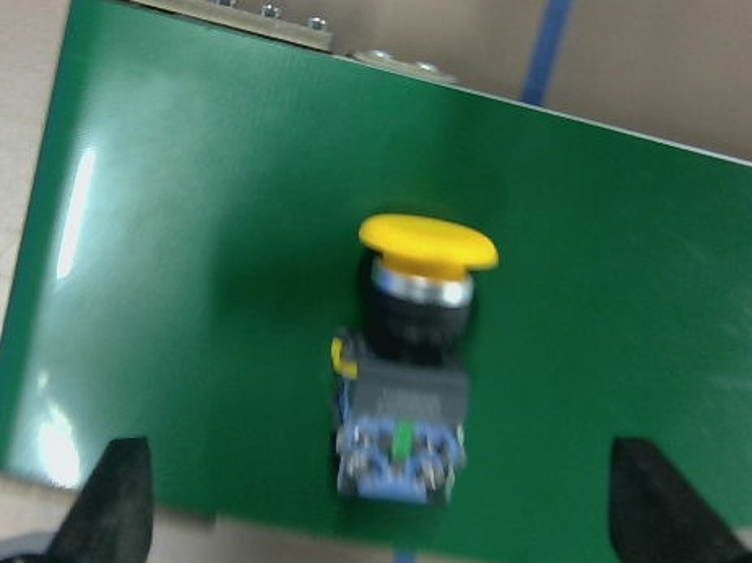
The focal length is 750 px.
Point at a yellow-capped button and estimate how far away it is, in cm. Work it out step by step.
Pixel: (434, 249)
Opposite edges: (359, 234), (497, 260)
Size in the image = √((497 − 359)² + (260 − 234)²) = 140 px
Real size ≈ 4.3 cm
Distance = focal length × real size ÷ size in the image = 750 × 4.3 ÷ 140 = 23.0 cm
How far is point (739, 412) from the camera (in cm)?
24.8
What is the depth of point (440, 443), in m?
0.224
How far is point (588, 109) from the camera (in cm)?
30.2
